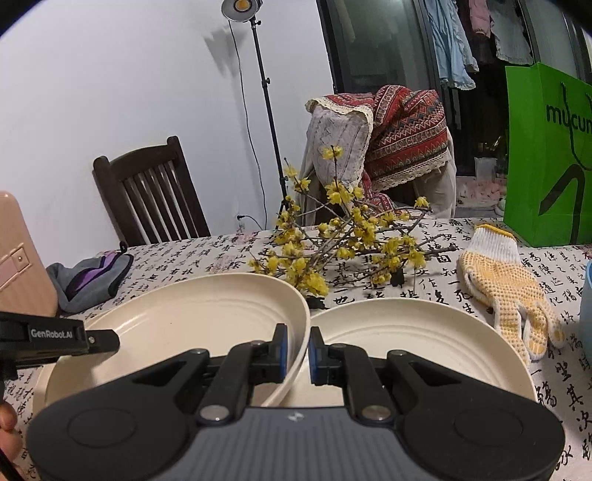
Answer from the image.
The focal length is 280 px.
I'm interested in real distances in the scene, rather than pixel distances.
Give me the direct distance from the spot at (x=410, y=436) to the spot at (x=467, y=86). 262.2 cm
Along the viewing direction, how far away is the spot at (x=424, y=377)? 7.3 cm
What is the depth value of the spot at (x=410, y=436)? 4.5 cm
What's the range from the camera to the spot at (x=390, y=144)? 76.0 cm
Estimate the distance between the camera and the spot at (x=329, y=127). 76.0 cm
